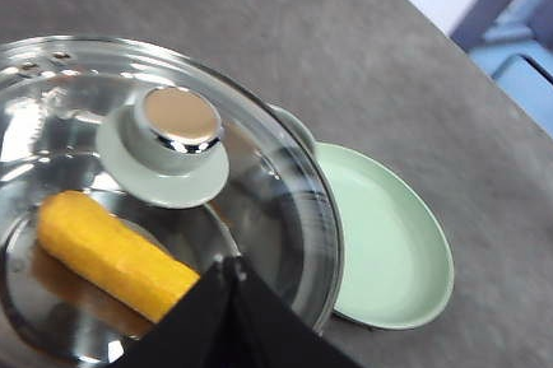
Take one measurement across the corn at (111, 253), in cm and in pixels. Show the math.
Actual size ≈ 4.1 cm
Edge pixels: (92, 283), (130, 226)
Size in the image = √((130 - 92)² + (283 - 226)²) = 69 px
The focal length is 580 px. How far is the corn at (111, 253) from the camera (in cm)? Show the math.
Depth = focal length · actual size / size in the image = 580 · 4.1 / 69 = 34.5 cm
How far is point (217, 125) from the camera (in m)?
0.287
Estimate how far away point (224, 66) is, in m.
0.664
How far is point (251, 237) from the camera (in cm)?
39.5
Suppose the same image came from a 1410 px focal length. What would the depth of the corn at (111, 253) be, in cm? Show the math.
Depth = focal length · actual size / size in the image = 1410 · 4.1 / 69 = 83.8 cm
